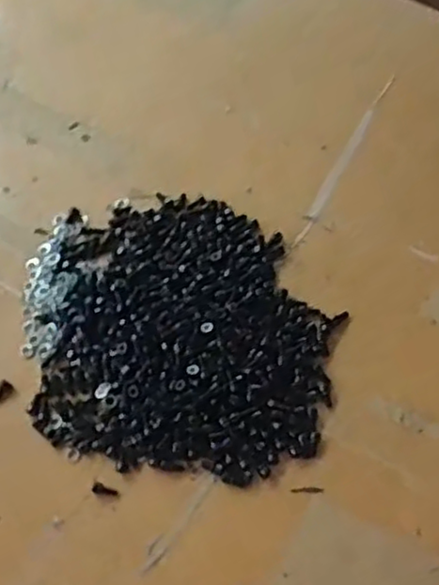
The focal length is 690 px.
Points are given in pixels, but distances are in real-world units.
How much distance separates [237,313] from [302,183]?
0.356 ft

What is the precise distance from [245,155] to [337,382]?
0.560 ft

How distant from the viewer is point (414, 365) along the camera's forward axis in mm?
411

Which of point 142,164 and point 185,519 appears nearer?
point 185,519

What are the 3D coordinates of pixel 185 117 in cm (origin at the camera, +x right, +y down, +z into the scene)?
(-2.2, -11.6, 49.3)

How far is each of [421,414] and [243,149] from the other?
0.21 meters

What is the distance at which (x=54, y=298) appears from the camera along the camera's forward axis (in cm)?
43.5

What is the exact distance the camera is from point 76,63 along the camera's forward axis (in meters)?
0.52

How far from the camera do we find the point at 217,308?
420mm

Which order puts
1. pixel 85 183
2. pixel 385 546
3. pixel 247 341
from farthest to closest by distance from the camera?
1. pixel 85 183
2. pixel 247 341
3. pixel 385 546

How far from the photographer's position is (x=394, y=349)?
1.363 feet

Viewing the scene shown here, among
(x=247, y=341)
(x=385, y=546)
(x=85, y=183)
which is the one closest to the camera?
(x=385, y=546)

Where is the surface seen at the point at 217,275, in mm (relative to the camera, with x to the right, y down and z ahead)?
(-1, -10, 431)

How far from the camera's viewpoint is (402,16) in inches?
20.48

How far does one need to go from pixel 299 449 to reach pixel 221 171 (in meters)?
0.20

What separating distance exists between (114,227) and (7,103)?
0.417 ft

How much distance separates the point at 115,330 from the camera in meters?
0.42

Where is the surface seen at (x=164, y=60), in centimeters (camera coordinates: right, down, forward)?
(-3.7, -15.8, 51.0)

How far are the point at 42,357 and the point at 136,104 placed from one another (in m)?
0.19

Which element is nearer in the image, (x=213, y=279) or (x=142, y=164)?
(x=213, y=279)

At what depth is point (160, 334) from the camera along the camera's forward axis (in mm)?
410

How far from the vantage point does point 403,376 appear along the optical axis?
0.41m

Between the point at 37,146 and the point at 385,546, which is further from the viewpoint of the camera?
the point at 37,146
